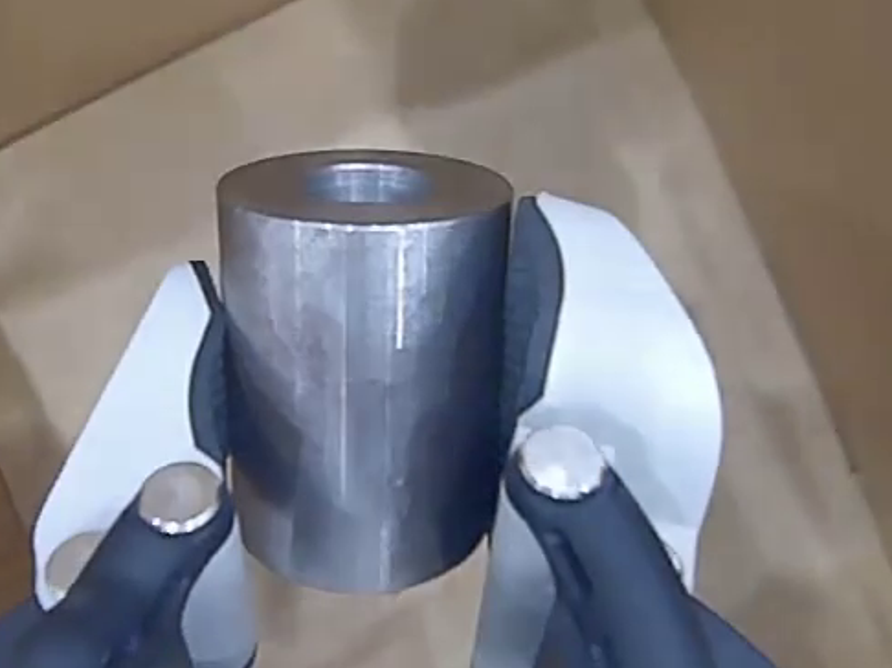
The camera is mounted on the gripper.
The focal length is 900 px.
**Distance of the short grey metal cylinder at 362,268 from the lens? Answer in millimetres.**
The short grey metal cylinder at 362,268 sits about 102 mm away.

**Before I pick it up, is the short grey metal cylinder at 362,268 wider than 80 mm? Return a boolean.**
False

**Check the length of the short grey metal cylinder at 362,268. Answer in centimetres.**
Estimated 5.6 cm.

